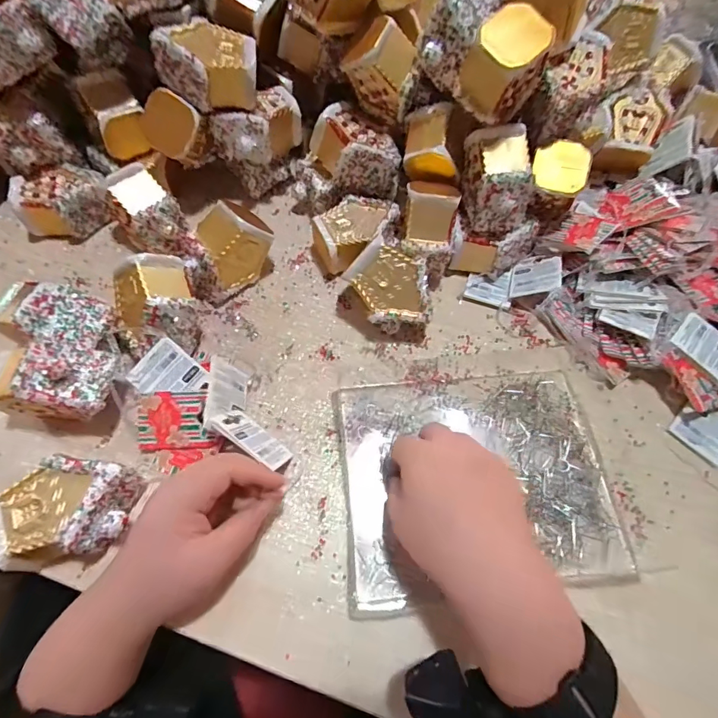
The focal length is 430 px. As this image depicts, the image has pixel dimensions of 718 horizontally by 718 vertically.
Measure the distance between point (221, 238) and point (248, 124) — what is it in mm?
125

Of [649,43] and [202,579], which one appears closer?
[202,579]

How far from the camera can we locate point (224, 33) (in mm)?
372

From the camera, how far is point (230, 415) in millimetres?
327

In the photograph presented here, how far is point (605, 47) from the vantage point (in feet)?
1.17

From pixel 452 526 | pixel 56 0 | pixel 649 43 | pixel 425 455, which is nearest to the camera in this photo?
pixel 452 526

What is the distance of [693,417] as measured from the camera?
35.9 cm

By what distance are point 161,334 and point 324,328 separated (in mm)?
138

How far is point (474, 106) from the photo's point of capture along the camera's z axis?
34.2 centimetres

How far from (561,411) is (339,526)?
0.682 feet

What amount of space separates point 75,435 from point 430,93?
1.395 feet

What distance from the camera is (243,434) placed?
1.019ft

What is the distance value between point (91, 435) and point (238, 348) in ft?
0.46

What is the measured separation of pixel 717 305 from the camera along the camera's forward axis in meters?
0.38

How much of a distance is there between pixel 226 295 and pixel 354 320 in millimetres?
121

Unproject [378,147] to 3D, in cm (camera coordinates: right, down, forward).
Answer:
(1.8, -19.5, 39.5)

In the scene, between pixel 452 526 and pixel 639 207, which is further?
pixel 639 207

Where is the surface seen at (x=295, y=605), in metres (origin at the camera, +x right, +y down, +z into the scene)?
(-0.044, 0.169, 0.293)

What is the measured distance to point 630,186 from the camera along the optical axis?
1.376 ft

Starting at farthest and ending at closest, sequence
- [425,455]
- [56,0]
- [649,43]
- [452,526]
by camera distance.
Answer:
[649,43] > [56,0] > [425,455] > [452,526]

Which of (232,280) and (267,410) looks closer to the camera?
(267,410)

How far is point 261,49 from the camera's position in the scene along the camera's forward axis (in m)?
0.42

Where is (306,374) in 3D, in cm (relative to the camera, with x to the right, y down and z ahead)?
(-4.6, 1.3, 37.3)
